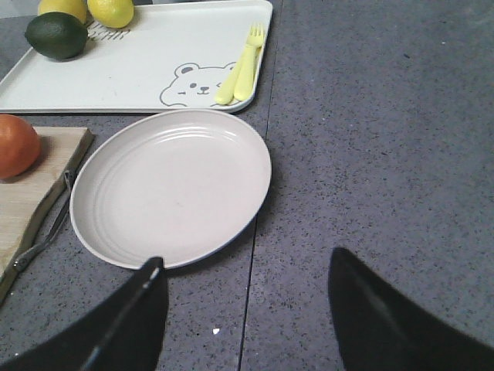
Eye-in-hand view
<question>How far is it, along the gripper's heading, from the fingertips to the orange? Round it.</question>
<answer>29 centimeters from the fingertips.</answer>
<question>Where's the plate @ (175, 185) relative to the claw, left or right?</question>
<answer>left</answer>
<question>For alignment with the orange, is a left correction of the hand required?</question>
<answer>Yep</answer>
<question>Which direction and how far sideways to align the fingertips with the wooden cutting board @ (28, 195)? Round it.</question>
<answer>23 centimeters left to line up with the wooden cutting board.</answer>
<question>What depth does the camera see the wooden cutting board at? Round it.</question>
<answer>Looks like 40 centimeters.</answer>
<question>Along the approach direction, how far is the plate @ (175, 185) past the fingertips? Round it.</question>
<answer>Approximately 27 centimeters.</answer>
